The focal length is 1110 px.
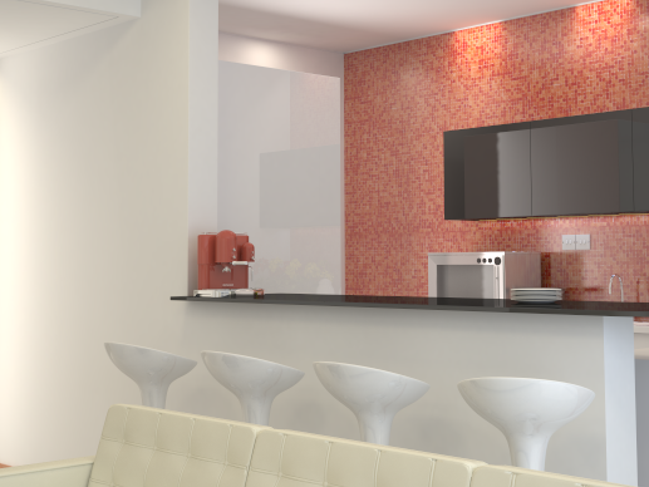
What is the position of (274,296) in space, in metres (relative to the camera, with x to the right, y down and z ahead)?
(-0.25, 0.26, 5.59)

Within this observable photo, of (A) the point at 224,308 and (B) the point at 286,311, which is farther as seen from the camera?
(A) the point at 224,308

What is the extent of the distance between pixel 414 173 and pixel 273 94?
2.67 metres

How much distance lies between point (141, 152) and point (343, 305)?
1943 mm

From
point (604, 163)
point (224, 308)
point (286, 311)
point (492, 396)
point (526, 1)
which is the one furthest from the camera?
point (526, 1)

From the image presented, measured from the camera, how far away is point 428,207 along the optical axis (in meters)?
8.79

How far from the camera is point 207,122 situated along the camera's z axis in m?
5.93

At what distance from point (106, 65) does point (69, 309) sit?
1.48m

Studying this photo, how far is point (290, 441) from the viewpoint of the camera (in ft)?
9.89

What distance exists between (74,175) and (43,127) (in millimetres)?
517

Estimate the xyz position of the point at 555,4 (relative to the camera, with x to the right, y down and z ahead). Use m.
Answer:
(1.64, -1.69, 7.74)

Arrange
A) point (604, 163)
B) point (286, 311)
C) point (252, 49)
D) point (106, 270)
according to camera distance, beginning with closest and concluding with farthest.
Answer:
point (286, 311)
point (106, 270)
point (604, 163)
point (252, 49)

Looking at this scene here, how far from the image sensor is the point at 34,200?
7109 millimetres

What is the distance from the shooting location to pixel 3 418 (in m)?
7.36

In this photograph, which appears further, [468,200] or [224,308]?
[468,200]

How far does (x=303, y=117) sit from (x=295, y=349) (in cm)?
189

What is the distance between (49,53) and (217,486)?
4.49 meters

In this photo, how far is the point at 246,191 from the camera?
632cm

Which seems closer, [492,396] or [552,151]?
[492,396]

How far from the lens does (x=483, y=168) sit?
792 cm

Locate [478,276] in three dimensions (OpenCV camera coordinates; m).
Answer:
(1.08, 0.23, 7.80)

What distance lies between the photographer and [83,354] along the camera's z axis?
6617mm

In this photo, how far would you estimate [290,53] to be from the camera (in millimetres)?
9150
